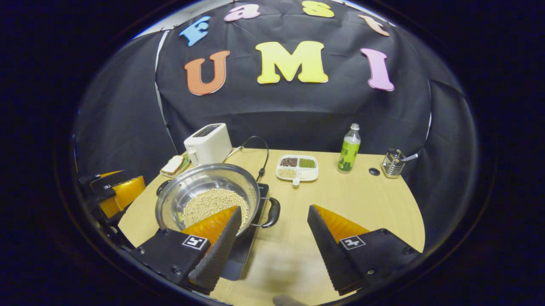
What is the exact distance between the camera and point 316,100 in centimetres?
61.1

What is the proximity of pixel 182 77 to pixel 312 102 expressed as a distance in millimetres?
790

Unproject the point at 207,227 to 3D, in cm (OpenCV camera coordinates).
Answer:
(-5.7, 6.9, 9.3)

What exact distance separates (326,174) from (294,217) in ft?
0.81

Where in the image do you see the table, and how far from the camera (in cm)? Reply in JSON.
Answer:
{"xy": [353, 199], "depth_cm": 37.1}

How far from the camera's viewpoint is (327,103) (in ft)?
1.98

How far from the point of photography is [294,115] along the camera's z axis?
0.67 metres

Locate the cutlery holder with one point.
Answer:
(391,163)

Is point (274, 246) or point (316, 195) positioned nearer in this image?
point (274, 246)

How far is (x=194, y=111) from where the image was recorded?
0.69 meters

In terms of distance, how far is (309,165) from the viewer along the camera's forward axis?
53.4 cm

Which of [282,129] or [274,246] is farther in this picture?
[282,129]

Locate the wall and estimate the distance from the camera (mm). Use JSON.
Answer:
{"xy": [298, 119], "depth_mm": 677}

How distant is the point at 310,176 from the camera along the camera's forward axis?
18.87 inches

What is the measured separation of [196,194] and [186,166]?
280 mm

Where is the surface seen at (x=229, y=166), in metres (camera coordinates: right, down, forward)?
(-0.116, 0.031, 0.344)

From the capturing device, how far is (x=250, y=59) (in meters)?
0.53

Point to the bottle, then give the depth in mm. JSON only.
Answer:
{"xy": [349, 149], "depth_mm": 431}

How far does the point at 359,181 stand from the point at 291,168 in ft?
0.92

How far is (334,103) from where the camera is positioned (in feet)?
1.97

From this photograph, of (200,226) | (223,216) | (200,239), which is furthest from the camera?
(223,216)
